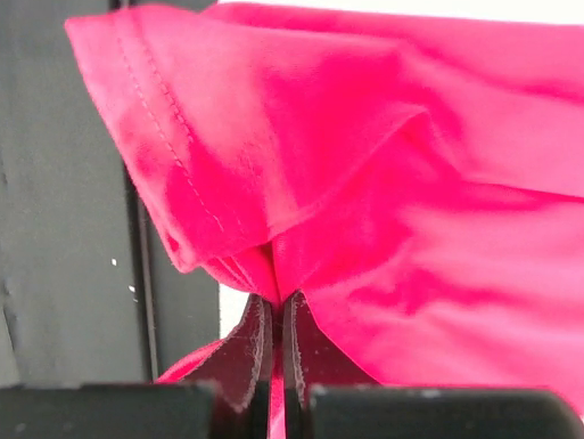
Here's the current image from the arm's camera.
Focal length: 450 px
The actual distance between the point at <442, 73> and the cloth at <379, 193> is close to 0.05 m.
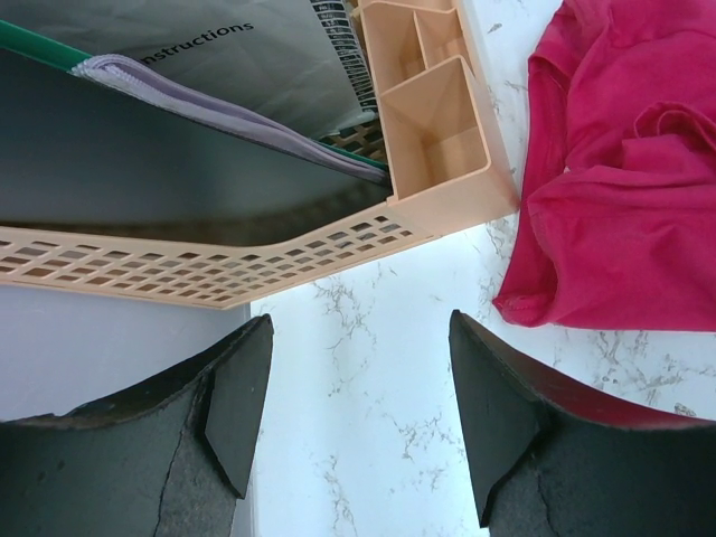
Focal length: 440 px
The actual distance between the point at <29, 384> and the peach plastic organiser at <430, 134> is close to 0.36 m.
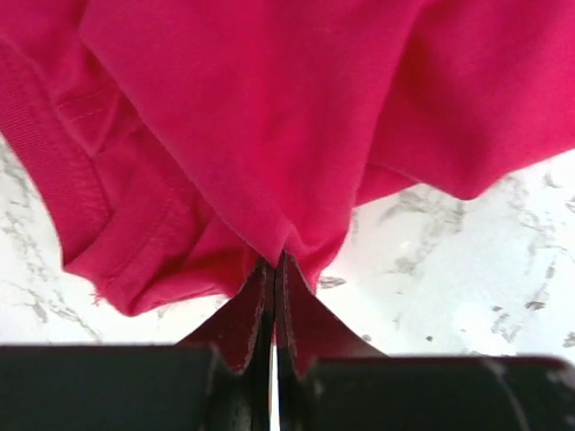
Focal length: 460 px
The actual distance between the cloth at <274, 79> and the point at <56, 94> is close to 0.08 m.
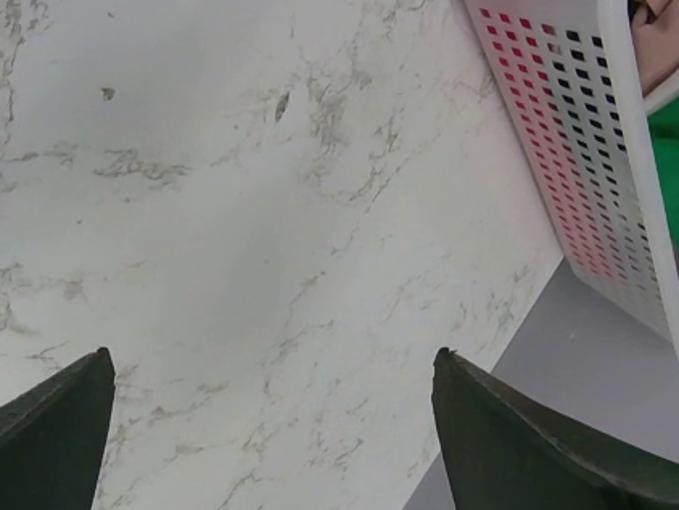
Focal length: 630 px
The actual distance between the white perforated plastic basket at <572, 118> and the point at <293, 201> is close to 0.15 m.
